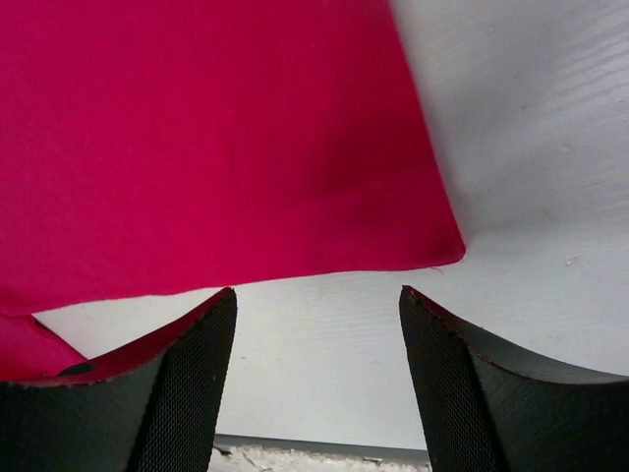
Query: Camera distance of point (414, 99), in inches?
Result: 5 in
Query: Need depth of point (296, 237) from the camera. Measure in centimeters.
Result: 19 cm
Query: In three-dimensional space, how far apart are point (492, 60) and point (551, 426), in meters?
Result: 0.10 m
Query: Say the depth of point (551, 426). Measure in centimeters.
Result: 5 cm
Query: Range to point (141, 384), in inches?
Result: 3 in
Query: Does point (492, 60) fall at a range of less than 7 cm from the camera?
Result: no
